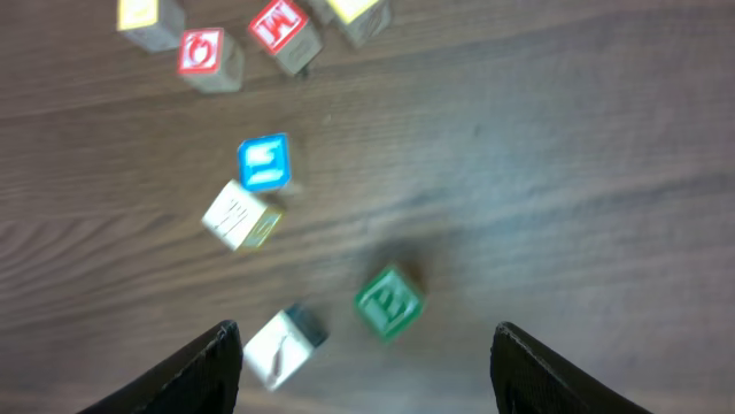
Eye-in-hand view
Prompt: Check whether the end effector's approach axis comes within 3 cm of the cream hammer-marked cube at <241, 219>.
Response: no

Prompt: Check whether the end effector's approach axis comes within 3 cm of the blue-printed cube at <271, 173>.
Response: no

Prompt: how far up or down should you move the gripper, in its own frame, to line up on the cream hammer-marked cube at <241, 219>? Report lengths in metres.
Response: 0.028 m down

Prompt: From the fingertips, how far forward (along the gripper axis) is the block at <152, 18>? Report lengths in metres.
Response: 0.207 m

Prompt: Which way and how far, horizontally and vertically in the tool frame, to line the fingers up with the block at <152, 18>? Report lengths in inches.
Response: 5.7 in to the left / 3.2 in up

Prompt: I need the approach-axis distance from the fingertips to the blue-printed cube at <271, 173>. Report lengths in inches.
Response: 5.4 in

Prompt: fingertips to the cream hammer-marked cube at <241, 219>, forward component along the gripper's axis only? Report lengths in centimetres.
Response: 12.6 cm

